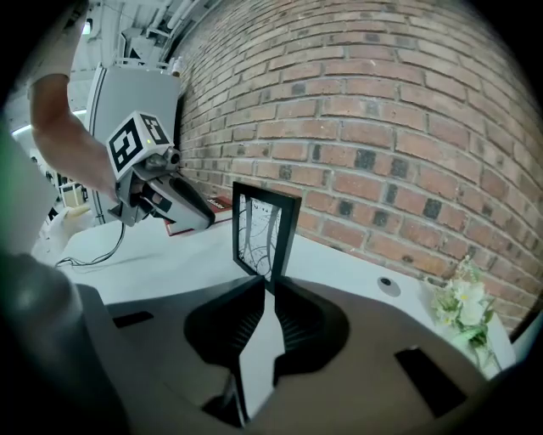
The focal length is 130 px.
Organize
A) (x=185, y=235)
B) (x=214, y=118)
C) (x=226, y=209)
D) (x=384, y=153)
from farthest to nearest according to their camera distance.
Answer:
(x=214, y=118) > (x=226, y=209) > (x=185, y=235) > (x=384, y=153)

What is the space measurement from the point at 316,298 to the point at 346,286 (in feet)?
0.645

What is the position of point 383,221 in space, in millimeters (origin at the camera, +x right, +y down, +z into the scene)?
(253, 14, 239)

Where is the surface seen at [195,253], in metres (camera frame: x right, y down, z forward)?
(-0.165, 0.082, 0.246)

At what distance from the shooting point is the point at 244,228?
0.662ft

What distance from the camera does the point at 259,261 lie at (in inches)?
7.68

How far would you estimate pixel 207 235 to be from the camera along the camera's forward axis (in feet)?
1.028

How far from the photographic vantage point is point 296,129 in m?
0.301

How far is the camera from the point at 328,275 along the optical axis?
0.231m

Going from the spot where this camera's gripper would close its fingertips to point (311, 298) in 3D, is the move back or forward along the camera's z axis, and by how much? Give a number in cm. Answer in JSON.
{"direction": "back", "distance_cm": 3.9}

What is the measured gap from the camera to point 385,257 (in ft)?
0.810

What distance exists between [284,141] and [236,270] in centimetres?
34.1

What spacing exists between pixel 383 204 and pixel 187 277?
0.415 meters

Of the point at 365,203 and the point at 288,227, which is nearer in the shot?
the point at 288,227

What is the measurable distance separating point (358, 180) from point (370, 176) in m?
0.028

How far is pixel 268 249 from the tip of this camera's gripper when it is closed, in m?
0.068

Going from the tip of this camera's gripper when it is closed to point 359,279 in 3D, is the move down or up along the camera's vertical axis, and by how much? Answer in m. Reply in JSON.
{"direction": "down", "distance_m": 0.080}

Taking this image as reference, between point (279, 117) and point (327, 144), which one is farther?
point (279, 117)

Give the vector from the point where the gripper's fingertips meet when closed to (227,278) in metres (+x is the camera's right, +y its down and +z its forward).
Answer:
(-0.071, 0.057, 0.098)

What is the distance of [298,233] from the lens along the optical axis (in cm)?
37.5

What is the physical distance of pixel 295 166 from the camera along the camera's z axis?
33.0 centimetres

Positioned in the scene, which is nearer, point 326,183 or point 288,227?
point 288,227

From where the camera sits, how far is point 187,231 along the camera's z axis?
315 mm

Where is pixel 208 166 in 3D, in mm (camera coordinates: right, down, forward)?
(-313, -239, 567)

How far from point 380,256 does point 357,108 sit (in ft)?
1.153

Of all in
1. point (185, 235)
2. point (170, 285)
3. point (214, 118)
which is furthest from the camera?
point (214, 118)

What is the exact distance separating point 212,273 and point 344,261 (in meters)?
0.288
